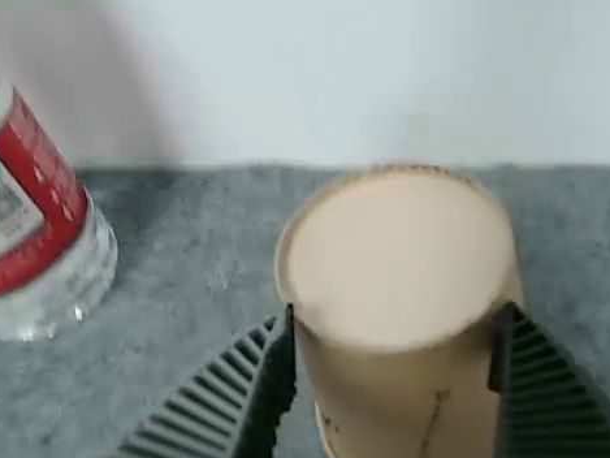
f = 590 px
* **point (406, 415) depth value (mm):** 136
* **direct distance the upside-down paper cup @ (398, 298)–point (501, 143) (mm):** 144
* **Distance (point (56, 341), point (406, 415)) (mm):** 155
